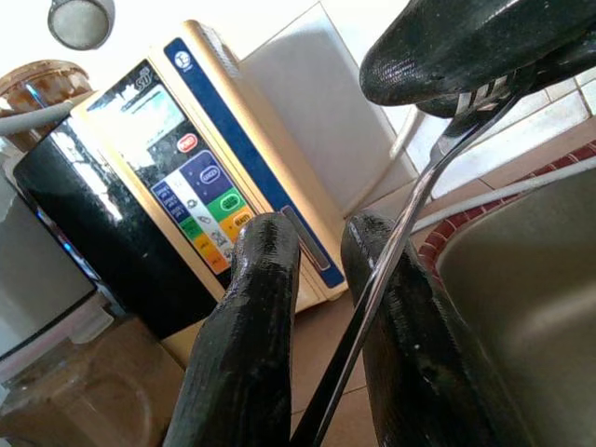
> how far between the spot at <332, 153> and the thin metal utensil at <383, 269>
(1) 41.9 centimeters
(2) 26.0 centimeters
1
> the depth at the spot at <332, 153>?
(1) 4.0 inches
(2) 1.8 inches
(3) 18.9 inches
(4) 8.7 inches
3
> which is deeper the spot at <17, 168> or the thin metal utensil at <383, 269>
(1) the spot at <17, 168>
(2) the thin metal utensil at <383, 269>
1
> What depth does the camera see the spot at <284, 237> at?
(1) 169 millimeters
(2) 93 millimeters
2
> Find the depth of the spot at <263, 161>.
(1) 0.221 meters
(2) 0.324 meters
2
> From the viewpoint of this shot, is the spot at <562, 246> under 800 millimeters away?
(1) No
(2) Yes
2
